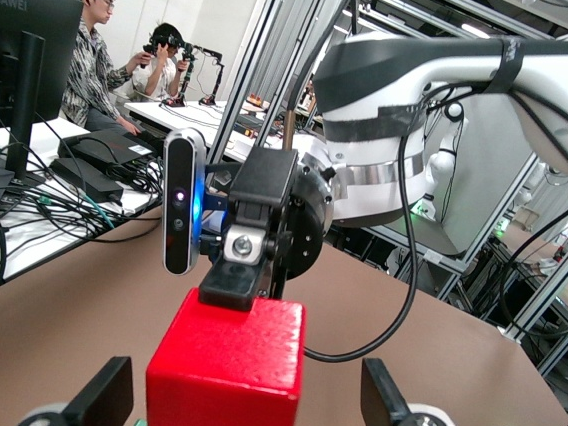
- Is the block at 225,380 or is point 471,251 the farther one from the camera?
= point 471,251
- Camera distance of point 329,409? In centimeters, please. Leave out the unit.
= 66.6
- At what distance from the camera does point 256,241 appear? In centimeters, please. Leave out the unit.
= 19.1
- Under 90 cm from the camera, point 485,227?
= no
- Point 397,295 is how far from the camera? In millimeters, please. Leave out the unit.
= 1241
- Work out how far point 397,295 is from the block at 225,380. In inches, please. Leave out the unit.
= 46.7
